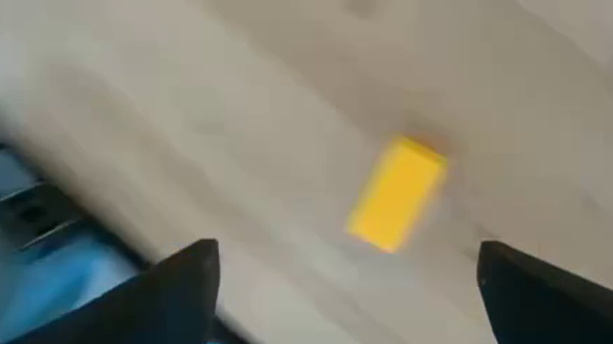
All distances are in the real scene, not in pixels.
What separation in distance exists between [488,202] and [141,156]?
9.30 inches

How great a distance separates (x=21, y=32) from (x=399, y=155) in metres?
0.295

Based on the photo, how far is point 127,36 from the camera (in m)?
0.298

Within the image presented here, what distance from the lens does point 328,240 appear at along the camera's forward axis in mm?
287

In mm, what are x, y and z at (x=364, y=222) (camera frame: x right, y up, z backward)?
(33, -28, -255)

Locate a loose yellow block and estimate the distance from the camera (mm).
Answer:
(397, 192), 241 mm

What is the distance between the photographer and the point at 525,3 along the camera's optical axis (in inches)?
8.01

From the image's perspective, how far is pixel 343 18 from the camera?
0.238m

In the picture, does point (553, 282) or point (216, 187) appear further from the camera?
point (216, 187)

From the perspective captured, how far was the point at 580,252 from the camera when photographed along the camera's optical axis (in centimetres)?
22.8

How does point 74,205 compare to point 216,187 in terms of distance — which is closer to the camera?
point 216,187

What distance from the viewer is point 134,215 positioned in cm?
35.0

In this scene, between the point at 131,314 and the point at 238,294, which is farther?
the point at 238,294

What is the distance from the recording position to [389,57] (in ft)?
0.772

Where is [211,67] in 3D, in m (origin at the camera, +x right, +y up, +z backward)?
(-0.059, 0.065, -0.280)

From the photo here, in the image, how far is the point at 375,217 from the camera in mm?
251

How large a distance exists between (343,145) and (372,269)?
0.081 m

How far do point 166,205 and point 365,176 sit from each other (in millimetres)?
157
